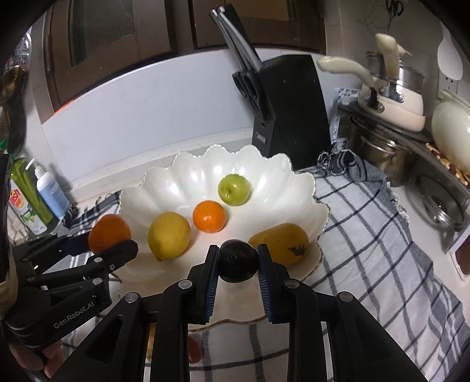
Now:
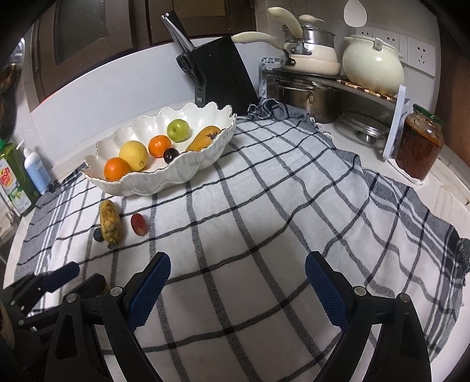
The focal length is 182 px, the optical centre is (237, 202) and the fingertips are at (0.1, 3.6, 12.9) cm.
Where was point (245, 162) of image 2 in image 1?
[323, 267]
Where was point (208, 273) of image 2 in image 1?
out of view
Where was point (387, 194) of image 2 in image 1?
[441, 315]
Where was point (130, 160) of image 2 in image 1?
[168, 247]
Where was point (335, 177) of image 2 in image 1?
[407, 296]
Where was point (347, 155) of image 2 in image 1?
[422, 259]
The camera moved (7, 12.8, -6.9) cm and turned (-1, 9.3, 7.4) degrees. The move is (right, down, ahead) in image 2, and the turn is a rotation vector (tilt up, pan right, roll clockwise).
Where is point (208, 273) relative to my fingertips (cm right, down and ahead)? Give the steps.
Same point in image 1: out of view, so can't triangulate
Depth by eye ≈ 16.1 cm
Right of the camera ≈ -2.8 cm
Down from the camera ≈ 6.7 cm
Offset = (right, down, depth) - fingertips = (-2.8, 6.7, 16.1) - (0.1, 3.6, 12.9) = (-2.9, 3.1, 3.2) cm
Is that point where the fingertips would close? no
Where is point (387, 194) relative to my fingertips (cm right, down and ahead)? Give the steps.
Same point in image 1: (441, 315)
Lens distortion: too large to triangulate
Depth by eye ≈ 19.6 cm
Right of the camera ≈ 21.8 cm
Down from the camera ≈ -1.0 cm
Offset = (right, down, depth) - fingertips = (21.8, -1.0, 19.6) - (0.1, 3.6, 12.9) = (21.7, -4.6, 6.7) cm
Is that point where the fingertips would close? no
